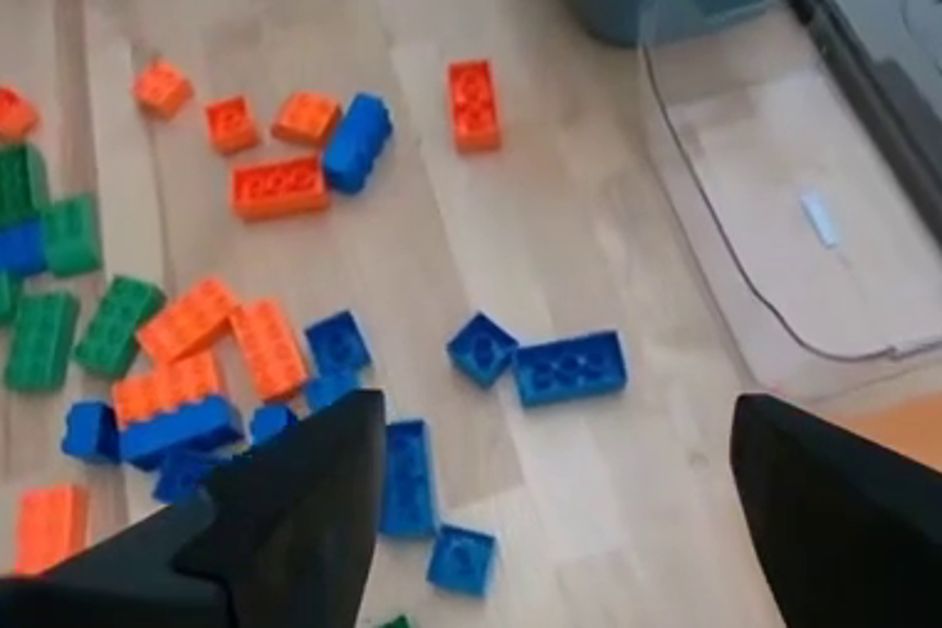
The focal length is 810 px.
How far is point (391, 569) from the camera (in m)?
0.454
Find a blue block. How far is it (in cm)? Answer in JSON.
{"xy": [574, 367], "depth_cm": 48.3}
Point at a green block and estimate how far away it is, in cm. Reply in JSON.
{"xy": [48, 312], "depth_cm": 52.1}
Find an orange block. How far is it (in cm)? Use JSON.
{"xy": [53, 508], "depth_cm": 46.6}
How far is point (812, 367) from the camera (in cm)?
48.7
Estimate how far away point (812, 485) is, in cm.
8.6
